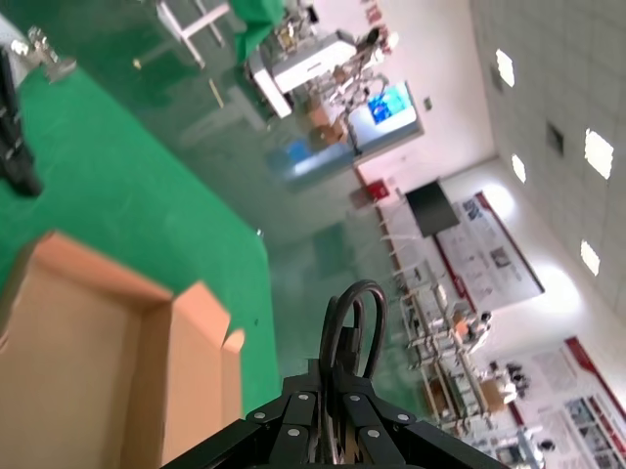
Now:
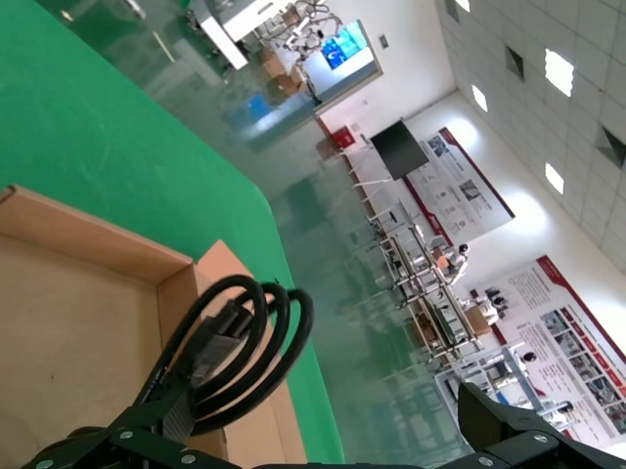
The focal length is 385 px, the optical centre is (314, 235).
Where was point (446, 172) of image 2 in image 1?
[477, 236]
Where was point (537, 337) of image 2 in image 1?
[559, 425]
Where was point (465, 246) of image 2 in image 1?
[488, 314]
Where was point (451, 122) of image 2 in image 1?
[488, 188]
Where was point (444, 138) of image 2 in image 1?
[479, 202]
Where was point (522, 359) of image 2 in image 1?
[540, 446]
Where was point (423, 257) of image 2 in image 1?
[442, 319]
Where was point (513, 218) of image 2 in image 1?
[542, 292]
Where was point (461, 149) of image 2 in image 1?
[495, 216]
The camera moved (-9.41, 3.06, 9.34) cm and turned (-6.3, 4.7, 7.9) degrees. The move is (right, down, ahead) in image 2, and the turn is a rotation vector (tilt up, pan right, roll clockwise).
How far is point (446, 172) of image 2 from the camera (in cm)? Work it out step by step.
Match in image 1: (477, 236)
Lens distortion: small
With the camera's turn undone = (477, 236) rotated by (6.3, -4.7, -7.9) degrees = (438, 174)
Shift in x = 438 − 446 = -8 px, too small to triangulate
Depth by eye ≈ 613.4 cm
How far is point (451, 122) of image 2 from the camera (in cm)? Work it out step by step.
Match in image 1: (488, 188)
Lens distortion: small
With the camera's turn undone = (488, 188) rotated by (6.3, -4.7, -7.9) degrees = (444, 125)
Shift in x = 444 − 451 = -7 px, too small to triangulate
Depth by eye ≈ 646.8 cm
